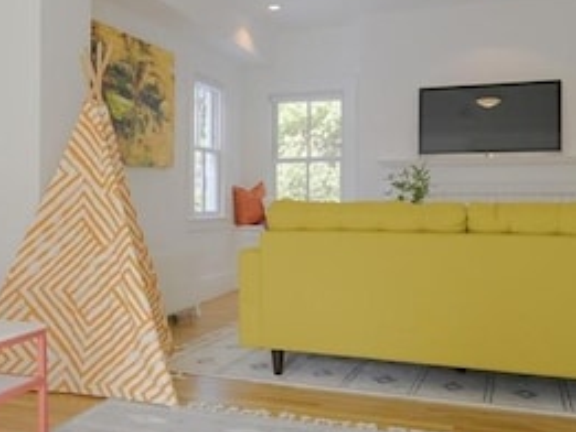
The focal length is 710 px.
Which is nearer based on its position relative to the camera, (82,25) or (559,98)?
(82,25)

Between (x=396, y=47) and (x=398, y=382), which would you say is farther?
(x=396, y=47)

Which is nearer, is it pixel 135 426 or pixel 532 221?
pixel 135 426

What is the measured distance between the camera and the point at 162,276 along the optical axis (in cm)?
482

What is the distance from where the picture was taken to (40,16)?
3386 millimetres

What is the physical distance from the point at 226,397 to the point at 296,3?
4049 mm

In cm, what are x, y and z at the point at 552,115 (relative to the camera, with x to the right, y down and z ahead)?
(216, -85, 642)

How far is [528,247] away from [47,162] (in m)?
2.29

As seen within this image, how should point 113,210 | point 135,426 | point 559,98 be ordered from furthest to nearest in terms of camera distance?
1. point 559,98
2. point 113,210
3. point 135,426

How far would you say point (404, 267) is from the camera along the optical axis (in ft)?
11.2

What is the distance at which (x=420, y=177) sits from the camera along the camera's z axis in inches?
247

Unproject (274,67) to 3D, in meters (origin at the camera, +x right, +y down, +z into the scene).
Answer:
(-0.17, -1.52, 7.26)

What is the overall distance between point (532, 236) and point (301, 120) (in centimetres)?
420

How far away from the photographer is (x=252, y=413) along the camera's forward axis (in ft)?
9.72

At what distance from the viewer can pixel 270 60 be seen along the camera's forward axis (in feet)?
23.3

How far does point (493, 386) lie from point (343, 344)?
72 centimetres

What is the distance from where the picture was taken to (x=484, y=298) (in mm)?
3358

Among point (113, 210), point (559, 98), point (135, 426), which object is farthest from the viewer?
point (559, 98)

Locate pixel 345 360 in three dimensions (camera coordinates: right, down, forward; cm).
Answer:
(29, 79, 403)

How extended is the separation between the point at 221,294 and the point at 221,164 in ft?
3.96

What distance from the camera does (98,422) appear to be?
275cm

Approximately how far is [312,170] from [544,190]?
2.07 m

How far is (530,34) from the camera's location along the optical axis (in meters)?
6.52
